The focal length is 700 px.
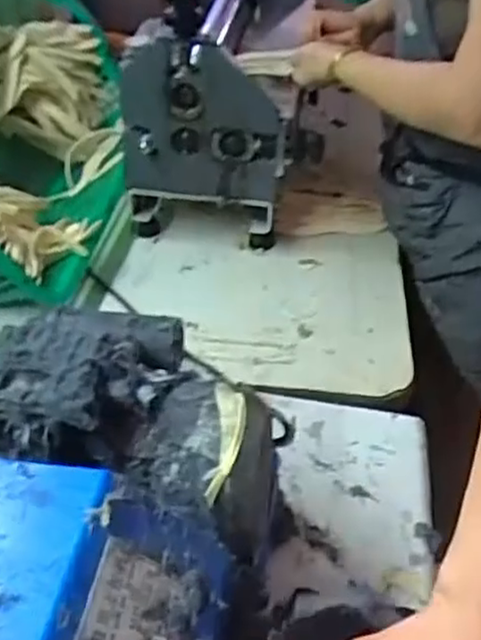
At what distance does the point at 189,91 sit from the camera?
81.5cm

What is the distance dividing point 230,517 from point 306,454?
0.849 ft

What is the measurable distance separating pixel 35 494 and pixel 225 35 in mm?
588

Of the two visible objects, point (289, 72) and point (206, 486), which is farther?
point (289, 72)

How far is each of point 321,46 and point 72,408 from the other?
1.892 ft

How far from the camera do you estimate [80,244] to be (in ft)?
2.697

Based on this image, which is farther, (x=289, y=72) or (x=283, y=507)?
(x=289, y=72)

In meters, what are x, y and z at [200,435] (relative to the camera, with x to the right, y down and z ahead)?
(-0.026, 0.076, 0.457)

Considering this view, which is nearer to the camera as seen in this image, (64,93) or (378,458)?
(378,458)

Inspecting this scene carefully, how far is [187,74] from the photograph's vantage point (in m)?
0.804

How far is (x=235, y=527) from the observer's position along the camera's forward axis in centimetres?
43.9

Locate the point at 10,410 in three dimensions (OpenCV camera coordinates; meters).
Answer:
(-0.141, 0.056, 0.429)

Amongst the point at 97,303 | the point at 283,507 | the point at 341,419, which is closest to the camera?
the point at 283,507

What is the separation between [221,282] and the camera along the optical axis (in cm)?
87.9

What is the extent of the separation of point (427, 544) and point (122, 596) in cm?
35.6

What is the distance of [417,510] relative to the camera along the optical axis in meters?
0.644

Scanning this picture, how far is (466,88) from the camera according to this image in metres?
0.694

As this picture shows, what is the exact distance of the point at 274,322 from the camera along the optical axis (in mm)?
830

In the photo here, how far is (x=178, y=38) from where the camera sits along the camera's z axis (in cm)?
77.4

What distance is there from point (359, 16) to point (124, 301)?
0.432m

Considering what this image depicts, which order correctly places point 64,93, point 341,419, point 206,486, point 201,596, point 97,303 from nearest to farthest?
point 201,596 < point 206,486 < point 341,419 < point 97,303 < point 64,93

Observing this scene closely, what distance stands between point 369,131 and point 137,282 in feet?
1.674

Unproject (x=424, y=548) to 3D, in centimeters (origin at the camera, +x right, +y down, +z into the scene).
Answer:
(16.4, 20.4, 61.3)
